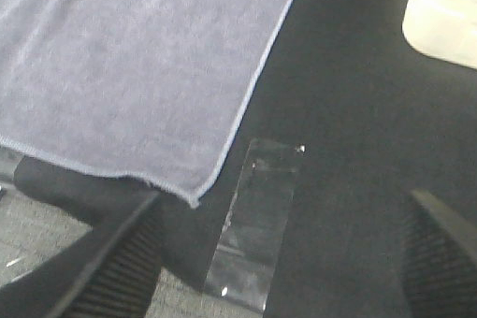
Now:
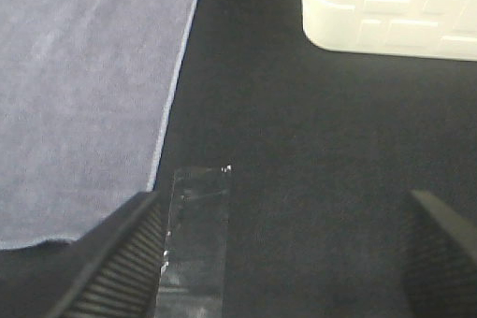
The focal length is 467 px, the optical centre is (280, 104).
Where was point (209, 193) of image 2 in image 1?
[280, 168]
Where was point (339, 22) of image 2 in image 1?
[444, 29]
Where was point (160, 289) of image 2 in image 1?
[218, 246]
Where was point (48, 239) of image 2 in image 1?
[128, 174]
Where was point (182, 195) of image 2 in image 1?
[254, 163]
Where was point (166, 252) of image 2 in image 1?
[229, 213]
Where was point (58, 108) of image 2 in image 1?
[157, 57]
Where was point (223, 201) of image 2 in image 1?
[291, 179]
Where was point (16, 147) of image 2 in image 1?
[114, 85]
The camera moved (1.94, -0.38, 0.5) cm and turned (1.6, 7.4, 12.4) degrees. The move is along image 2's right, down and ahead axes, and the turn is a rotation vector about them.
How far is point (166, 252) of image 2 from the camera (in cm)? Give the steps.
Match in image 1: (229, 213)
Lens distortion: small
Corrected for the turn = (229, 213) rotated by (-1.6, -7.4, -12.4) degrees = (194, 244)
Shift in x = 194 − 166 = 28 px
Pixels from centre = 194 − 280 = -86 px
Depth = (focal length × move right − pixels from centre × move ahead) / shift = (467 × 1.94 − (-86) × 0.5) / 28 = (905.98 − (-43)) / 28 = 948.98 / 28 = 33.9 cm
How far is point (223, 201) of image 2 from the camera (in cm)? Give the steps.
Match in image 1: (291, 179)
Lens distortion: small
Corrected for the turn = (291, 179) rotated by (-1.6, -7.4, -12.4) degrees = (248, 195)
Shift in x = 248 − 223 = 25 px
Pixels from centre = 248 − 280 = -32 px
Depth = (focal length × move right − pixels from centre × move ahead) / shift = (467 × 1.94 − (-32) × 0.5) / 25 = (905.98 − (-16)) / 25 = 921.98 / 25 = 36.9 cm
